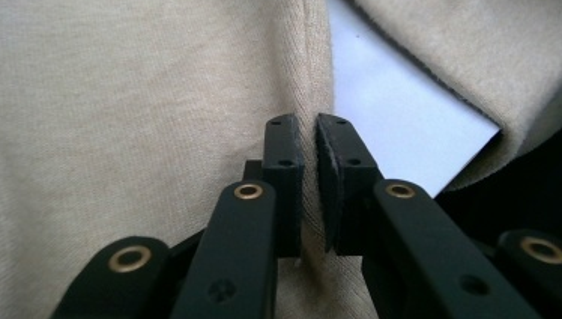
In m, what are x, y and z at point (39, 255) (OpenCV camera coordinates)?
(-0.066, 0.026, 0.090)

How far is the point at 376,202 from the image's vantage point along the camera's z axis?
0.239ft

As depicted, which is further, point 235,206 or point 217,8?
point 217,8

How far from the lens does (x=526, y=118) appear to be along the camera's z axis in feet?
0.466

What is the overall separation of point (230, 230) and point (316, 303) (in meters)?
0.043

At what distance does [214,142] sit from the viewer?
109 mm

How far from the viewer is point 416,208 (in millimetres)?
68

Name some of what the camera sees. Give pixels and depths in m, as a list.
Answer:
- sleeve [120,119]: 0.110 m

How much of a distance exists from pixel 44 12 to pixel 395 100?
149 mm

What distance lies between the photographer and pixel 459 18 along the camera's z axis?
16.1 centimetres

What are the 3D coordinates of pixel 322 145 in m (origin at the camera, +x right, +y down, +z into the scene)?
(0.012, -0.004, 0.097)

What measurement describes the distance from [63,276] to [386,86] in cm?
13.6

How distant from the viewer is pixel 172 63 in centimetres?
12.6

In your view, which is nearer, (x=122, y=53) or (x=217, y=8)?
(x=122, y=53)

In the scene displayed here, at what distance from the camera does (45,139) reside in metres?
0.105

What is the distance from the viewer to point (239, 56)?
0.434ft

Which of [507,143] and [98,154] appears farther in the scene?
[507,143]

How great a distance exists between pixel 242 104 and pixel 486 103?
10.4 centimetres
